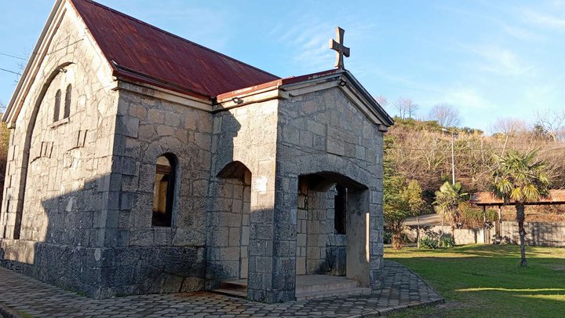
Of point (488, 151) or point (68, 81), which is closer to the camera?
point (68, 81)

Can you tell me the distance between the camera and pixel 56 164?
910cm

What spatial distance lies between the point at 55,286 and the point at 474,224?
26956 mm

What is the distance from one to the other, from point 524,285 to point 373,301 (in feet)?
19.1

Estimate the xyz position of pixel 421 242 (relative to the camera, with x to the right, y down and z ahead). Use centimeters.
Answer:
(820, 490, 2536)

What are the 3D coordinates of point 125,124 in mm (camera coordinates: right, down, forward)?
(-2689, -590, 7359)

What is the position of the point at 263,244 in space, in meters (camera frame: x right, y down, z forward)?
(-0.32, 1.42, 7.13)

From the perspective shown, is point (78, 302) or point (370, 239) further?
point (370, 239)

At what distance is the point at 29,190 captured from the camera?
10.3 metres

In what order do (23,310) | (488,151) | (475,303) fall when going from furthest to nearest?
(488,151)
(475,303)
(23,310)

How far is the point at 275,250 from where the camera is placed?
276 inches

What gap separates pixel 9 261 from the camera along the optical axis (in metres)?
10.1

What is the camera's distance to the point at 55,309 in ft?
19.7

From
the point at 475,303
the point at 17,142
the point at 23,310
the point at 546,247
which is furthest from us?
the point at 546,247

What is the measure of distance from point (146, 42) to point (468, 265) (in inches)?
523

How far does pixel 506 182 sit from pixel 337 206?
1020cm

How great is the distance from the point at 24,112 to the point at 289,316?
905 cm

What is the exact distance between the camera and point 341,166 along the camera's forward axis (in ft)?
28.1

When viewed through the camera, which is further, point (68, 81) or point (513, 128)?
point (513, 128)

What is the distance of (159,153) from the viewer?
7770 millimetres

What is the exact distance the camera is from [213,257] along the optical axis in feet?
26.9

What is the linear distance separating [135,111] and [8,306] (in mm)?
3503

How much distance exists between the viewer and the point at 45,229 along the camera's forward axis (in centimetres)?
913
